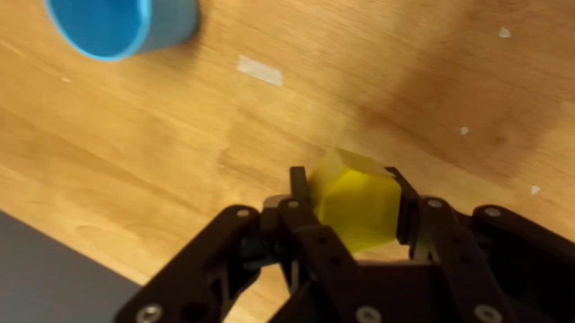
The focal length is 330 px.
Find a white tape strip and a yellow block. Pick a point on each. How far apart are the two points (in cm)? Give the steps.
White tape strip: at (260, 70), depth ≈ 28.5 cm
Yellow block: at (364, 207), depth ≈ 14.0 cm
Gap in the image plane ≈ 11.4 cm
Depth gap = 28.5 − 14.0 = 14.5 cm
Distance = √(gap in the image plane² + depth gap²) = √(11.4² + 14.5²) = 18.4 cm
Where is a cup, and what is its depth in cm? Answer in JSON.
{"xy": [173, 20], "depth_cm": 25.1}
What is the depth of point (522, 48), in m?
0.231
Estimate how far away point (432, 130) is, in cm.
26.3
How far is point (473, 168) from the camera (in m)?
0.264
